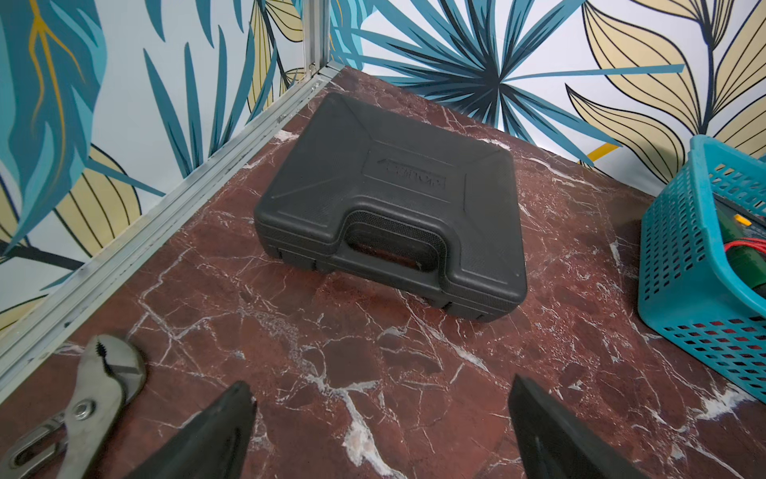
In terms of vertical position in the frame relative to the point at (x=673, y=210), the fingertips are further down.
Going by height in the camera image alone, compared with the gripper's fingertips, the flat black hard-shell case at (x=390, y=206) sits higher.
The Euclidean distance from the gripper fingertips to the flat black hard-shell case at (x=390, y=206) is 15.7 centimetres.
